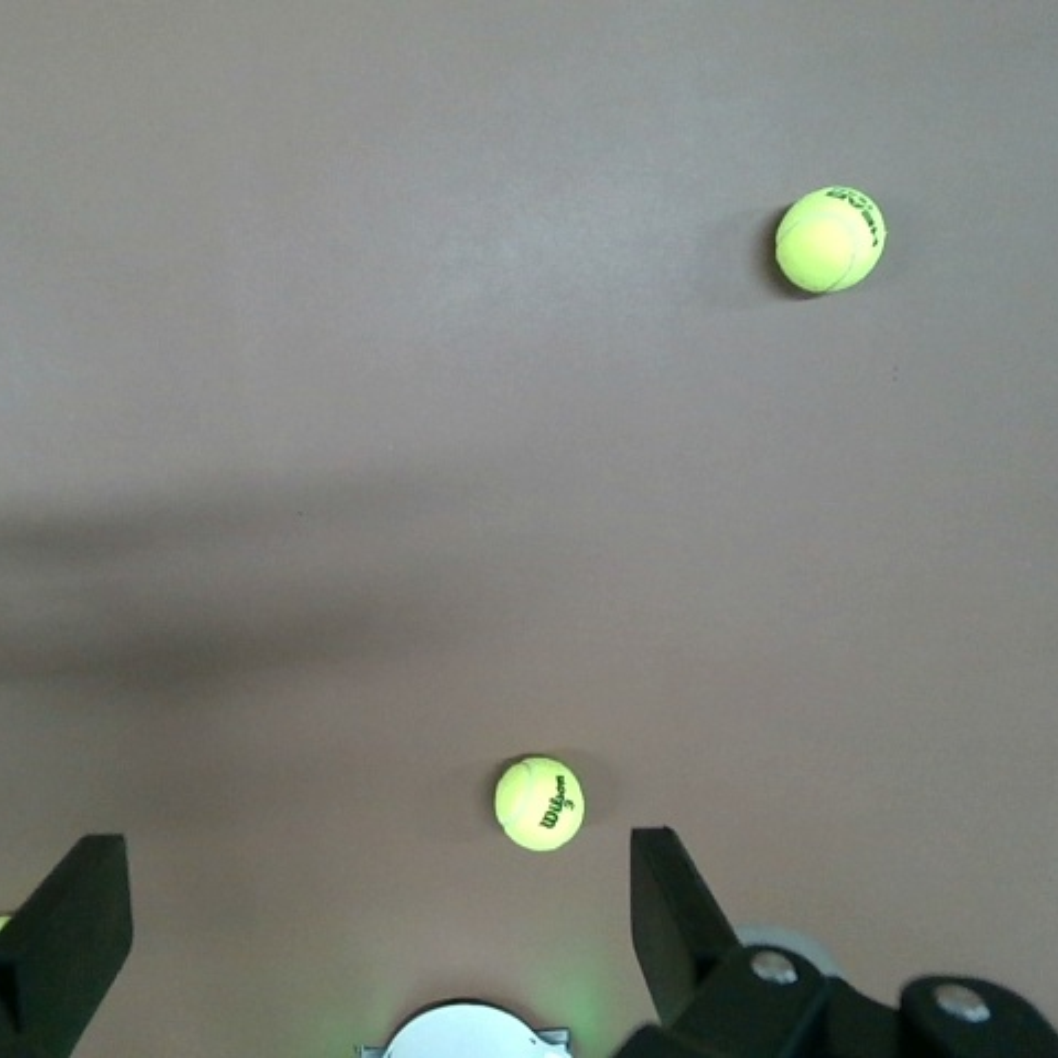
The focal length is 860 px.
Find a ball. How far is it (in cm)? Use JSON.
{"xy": [832, 236], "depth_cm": 54.4}
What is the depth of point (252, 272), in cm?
60.8
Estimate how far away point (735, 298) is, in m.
0.607
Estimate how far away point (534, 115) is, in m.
0.583
